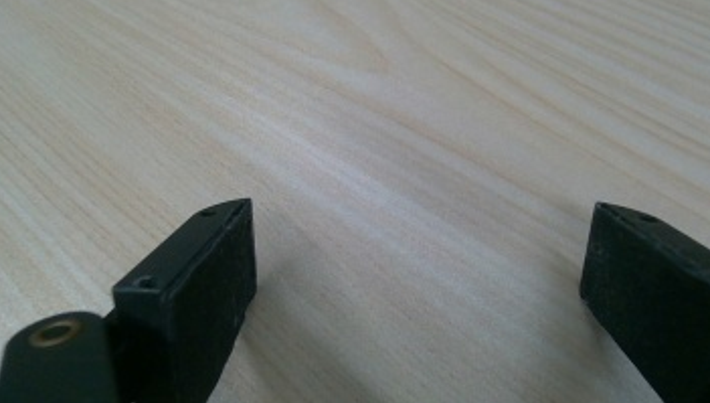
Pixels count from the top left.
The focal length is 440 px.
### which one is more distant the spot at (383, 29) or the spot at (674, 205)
spot at (383, 29)

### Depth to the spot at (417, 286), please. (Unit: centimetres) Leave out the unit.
10.5

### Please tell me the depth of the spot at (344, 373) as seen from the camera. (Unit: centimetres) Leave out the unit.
9.7

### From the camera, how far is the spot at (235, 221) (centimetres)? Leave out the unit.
7.8

